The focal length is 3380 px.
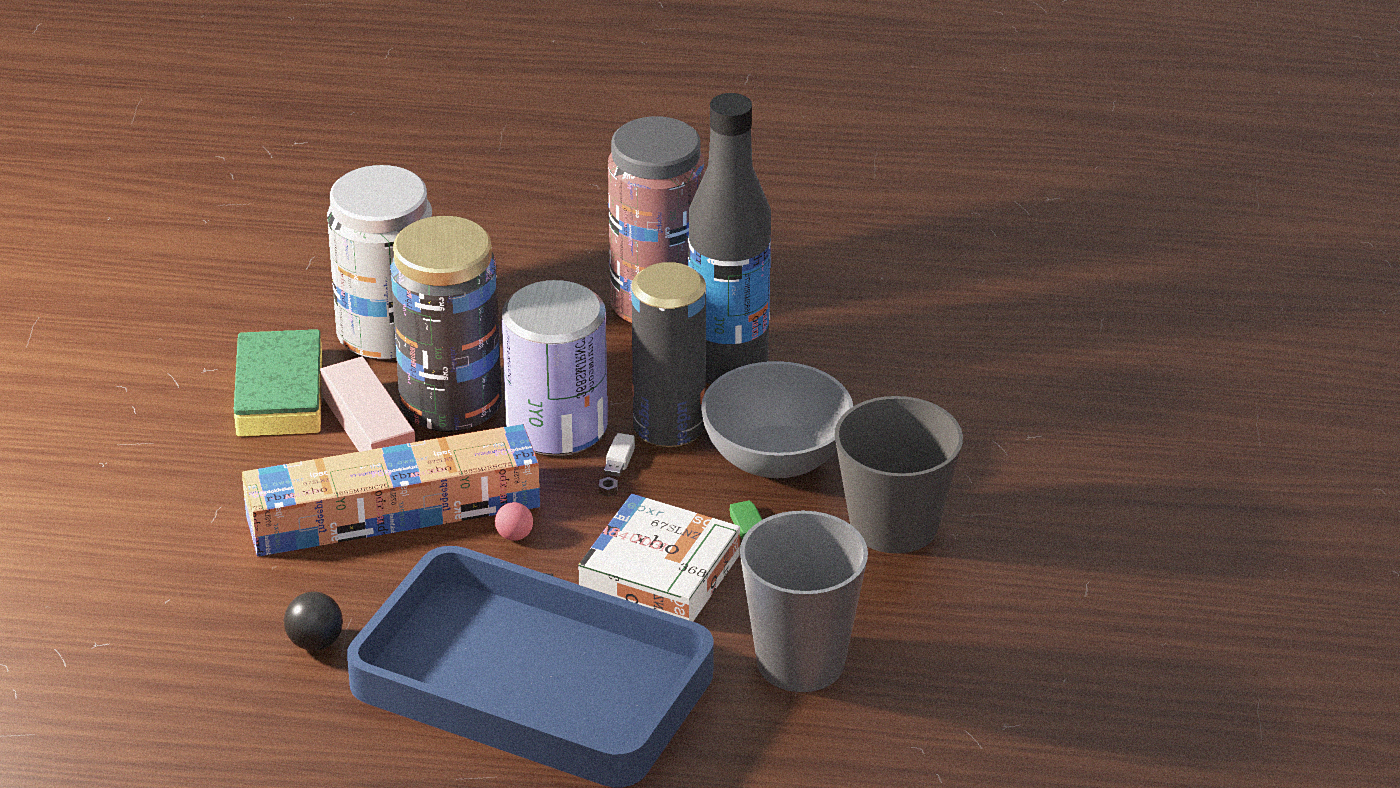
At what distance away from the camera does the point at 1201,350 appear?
8.389 feet

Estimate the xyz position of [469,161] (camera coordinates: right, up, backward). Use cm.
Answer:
(-18.8, 19.0, -275.5)

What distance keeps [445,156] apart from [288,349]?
313 mm

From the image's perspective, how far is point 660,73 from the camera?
2861 millimetres

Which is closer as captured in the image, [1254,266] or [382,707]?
[382,707]

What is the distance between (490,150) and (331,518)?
1.654 ft

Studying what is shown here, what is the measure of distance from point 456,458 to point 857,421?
284 millimetres

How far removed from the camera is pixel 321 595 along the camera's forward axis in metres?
2.276

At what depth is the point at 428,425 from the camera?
246.9cm

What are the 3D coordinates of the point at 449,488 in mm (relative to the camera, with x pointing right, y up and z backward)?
(-176, -66, -2375)

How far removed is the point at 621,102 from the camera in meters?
2.825

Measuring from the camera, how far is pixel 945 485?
7.682ft

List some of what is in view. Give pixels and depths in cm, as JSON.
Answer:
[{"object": "nut", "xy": [608, 486], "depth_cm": 242.7}, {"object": "can", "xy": [556, 366], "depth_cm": 239.9}]

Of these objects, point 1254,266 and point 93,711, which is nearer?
point 93,711

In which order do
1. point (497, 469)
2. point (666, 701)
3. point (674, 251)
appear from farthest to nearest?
1. point (674, 251)
2. point (497, 469)
3. point (666, 701)

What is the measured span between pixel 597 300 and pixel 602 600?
9.70 inches

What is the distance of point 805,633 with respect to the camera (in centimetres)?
221.6

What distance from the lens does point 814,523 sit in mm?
2255
